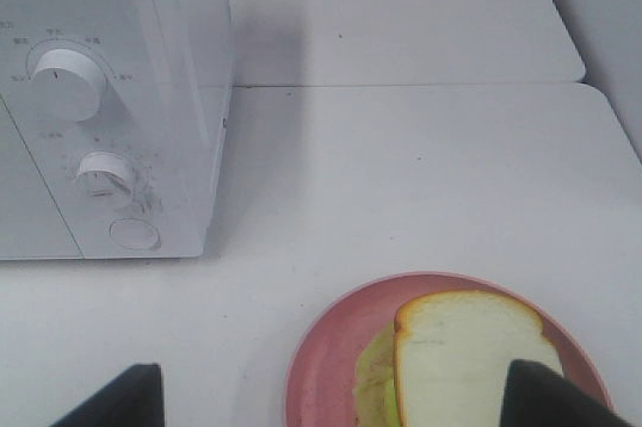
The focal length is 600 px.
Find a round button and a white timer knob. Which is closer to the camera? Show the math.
Round button: pixel (130, 231), depth ≈ 44.3 cm
White timer knob: pixel (68, 82), depth ≈ 32.4 cm
Compare the depths: 32.4 < 44.3
Closer to the camera: white timer knob
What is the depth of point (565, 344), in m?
0.408
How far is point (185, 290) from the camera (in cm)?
47.0
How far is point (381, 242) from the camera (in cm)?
50.2
